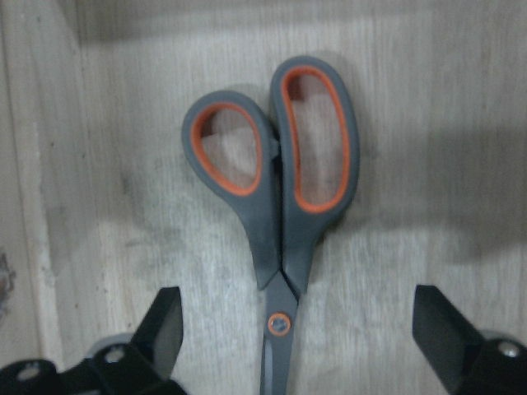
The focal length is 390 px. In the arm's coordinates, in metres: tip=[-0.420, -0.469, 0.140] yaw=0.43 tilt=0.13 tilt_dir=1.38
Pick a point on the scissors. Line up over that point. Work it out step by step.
Scissors: pixel (284, 225)
Going straight down, the gripper lands at: (294, 279)
Offset right in the image ~ -0.004 m
Offset up in the image ~ 0.024 m
Image right, in the arm's axes = (cos(yaw), sin(yaw)) = (cos(0.43), sin(0.43)) = (0.909, 0.417)
Image up, in the arm's axes = (-sin(yaw), cos(yaw)) = (-0.417, 0.909)
Move = offset right * image right + offset up * image up = -0.004 * (0.909, 0.417) + 0.024 * (-0.417, 0.909) = (-0.014, 0.020) m
Target = tip + move = (-0.420, -0.469) + (-0.014, 0.020) = (-0.434, -0.449) m
Length of the move = sqrt((-0.014)**2 + 0.020**2) = 0.024 m
Lined up already (within 0.02 m)? 0.024 >= 0.02, so no
